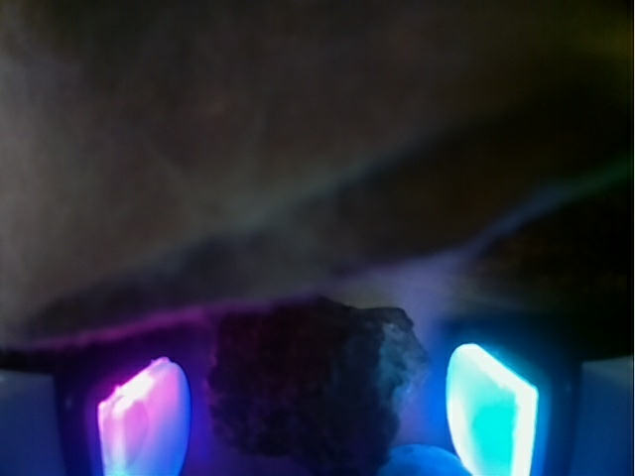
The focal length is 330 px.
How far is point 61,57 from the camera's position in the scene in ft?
0.31

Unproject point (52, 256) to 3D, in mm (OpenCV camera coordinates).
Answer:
(-69, 4, 87)

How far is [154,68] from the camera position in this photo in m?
0.09

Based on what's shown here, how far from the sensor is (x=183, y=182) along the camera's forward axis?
8.8 centimetres

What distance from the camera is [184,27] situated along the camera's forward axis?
9.2 cm

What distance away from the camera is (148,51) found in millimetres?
93

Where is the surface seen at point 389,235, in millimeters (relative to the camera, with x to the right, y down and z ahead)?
(21, -2, 80)

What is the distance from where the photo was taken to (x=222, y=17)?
0.09 metres

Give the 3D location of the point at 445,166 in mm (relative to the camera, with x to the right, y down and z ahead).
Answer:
(35, -19, 79)

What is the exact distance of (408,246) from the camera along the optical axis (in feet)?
0.26

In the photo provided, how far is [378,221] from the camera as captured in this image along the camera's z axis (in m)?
0.08

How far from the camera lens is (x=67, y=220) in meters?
0.09
